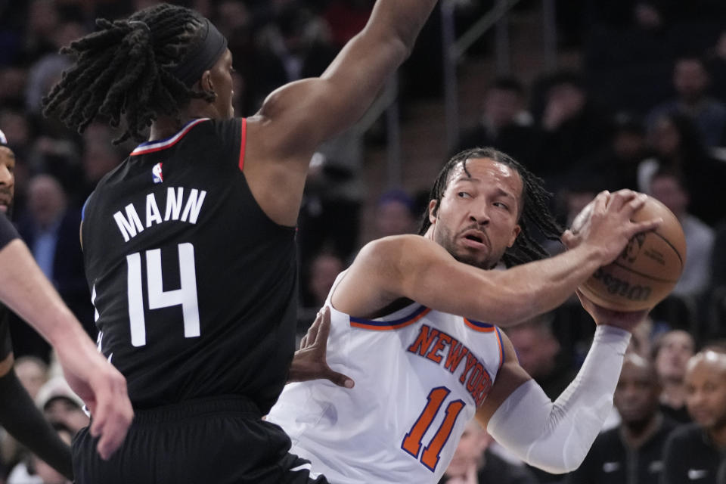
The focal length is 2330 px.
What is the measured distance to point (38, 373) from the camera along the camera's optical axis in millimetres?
17672

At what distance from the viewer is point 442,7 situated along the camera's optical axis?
969 inches

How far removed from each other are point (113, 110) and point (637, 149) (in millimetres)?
12784

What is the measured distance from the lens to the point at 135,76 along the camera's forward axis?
6.56 meters

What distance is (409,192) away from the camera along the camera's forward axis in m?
23.7

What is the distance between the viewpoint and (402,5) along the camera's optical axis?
7.01 metres

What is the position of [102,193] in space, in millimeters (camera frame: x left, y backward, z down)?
(768, -6863, -144)

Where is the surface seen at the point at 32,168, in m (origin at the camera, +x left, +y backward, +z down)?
(3.23, -22.75, -0.72)

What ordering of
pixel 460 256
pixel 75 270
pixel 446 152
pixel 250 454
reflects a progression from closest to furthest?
pixel 250 454 < pixel 460 256 < pixel 75 270 < pixel 446 152

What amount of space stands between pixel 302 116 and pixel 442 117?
1906cm

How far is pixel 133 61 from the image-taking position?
661 cm

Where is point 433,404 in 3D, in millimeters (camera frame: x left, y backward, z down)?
(-229, -7520, 527)

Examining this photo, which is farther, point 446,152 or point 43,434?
point 446,152

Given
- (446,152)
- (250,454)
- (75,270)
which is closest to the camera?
(250,454)

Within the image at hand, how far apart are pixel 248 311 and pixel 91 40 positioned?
37.4 inches

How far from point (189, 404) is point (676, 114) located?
12.9m

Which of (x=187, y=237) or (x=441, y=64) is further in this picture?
(x=441, y=64)

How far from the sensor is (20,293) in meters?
5.27

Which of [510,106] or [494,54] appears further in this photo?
[494,54]

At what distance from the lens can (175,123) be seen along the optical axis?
6.83 m

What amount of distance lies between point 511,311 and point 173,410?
1029 millimetres

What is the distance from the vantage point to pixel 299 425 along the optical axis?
24.9ft

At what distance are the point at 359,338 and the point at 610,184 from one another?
11.4m
